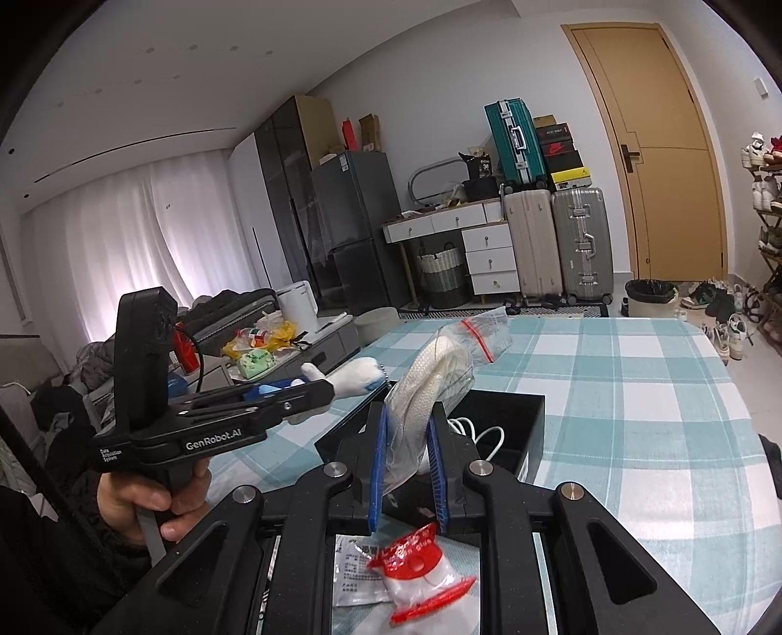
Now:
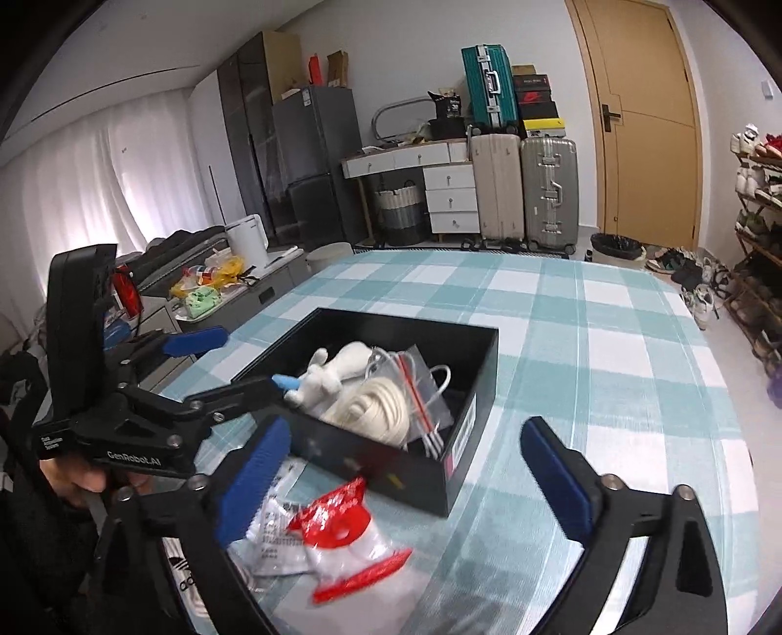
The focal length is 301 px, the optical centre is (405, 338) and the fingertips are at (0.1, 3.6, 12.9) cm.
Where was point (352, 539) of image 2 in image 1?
[426, 571]
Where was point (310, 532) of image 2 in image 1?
[390, 567]
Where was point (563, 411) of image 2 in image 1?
[601, 459]
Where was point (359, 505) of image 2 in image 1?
[433, 544]
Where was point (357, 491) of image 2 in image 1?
[430, 533]
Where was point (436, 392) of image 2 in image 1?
[493, 450]
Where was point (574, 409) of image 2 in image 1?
[611, 456]
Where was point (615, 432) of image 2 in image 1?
[646, 472]
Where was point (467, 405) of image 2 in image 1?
[521, 462]
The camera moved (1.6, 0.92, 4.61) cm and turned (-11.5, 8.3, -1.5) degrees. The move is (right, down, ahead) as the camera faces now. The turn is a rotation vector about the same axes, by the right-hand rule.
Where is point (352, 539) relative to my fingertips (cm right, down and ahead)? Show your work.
In image 1: (426, 571)
Lens distortion: too large to triangulate
Estimated depth ≈ 14.0 cm
Right of the camera ≈ -3.0 cm
Down from the camera ≈ 11.4 cm
Offset = (right, down, depth) - fingertips = (-3.0, 11.4, 14.0) - (0.1, 3.6, 12.9) = (-3.1, 7.8, 1.1) cm
Between the fingers? no
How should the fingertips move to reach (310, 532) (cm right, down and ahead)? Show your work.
In image 1: (390, 567)
Lens distortion: too large to triangulate
Estimated depth ≈ 14.2 cm
Right of the camera ≈ -5.6 cm
Down from the camera ≈ 11.3 cm
Offset = (right, down, depth) - fingertips = (-5.6, 11.3, 14.2) - (0.1, 3.6, 12.9) = (-5.7, 7.7, 1.3) cm
Between the fingers? no
